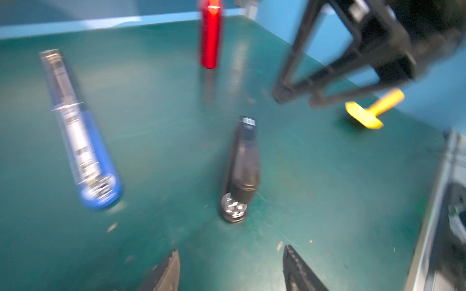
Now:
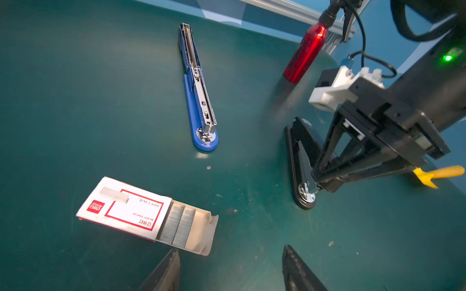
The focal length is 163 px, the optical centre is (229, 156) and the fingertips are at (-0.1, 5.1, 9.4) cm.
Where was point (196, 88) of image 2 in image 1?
[68, 134]
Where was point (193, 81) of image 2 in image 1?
[64, 125]
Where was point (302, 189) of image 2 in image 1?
[228, 201]
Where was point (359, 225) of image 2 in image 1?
[309, 205]
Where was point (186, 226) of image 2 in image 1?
out of view
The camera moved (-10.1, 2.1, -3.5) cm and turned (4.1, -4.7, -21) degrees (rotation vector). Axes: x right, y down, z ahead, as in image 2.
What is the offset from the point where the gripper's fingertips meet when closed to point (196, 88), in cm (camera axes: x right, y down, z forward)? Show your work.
In image 1: (68, 134)
Lens distortion: small
With the camera's turn undone = (68, 134) rotated by (-4.1, 4.7, 21) degrees = (109, 98)
Parallax in x = 109 - 196 = -87 px
Pixels from centre = 109 - 229 = -120 px
Depth = (focal length × move right - pixels from centre × move ahead) / parallax = (163 × (-10.1) - (-120) × (-3.5)) / (-87) = (-1646.3 - 420) / (-87) = -2066.3 / (-87) = 23.8 cm
Right of the camera ≈ -4.9 cm
Down from the camera ≈ -9.4 cm
From the fingertips = (right, down, depth) - fingertips = (-4.9, -9.4, 23.8) - (-0.1, 5.1, 9.4) = (-4.8, -14.5, 14.4) cm
Would the fingertips close on that exact spot? no
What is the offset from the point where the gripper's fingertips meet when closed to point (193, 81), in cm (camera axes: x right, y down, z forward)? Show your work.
In image 1: (64, 125)
Lens distortion: small
With the camera's turn undone = (64, 125) rotated by (-4.1, 4.7, 21) degrees = (109, 89)
Parallax in x = 109 - 193 = -84 px
Pixels from centre = 109 - 229 = -120 px
Depth = (focal length × move right - pixels from centre × move ahead) / parallax = (163 × (-10.1) - (-120) × (-3.5)) / (-84) = (-1646.3 - 420) / (-84) = -2066.3 / (-84) = 24.6 cm
Right of the camera ≈ -5.5 cm
Down from the camera ≈ -10.7 cm
From the fingertips = (right, down, depth) - fingertips = (-5.5, -10.7, 24.6) - (-0.1, 5.1, 9.4) = (-5.4, -15.8, 15.2) cm
Would the fingertips close on that exact spot? no
